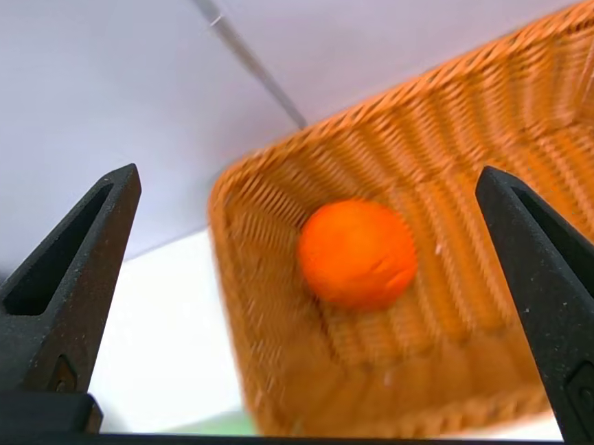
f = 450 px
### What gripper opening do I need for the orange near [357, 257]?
roughly 73 mm

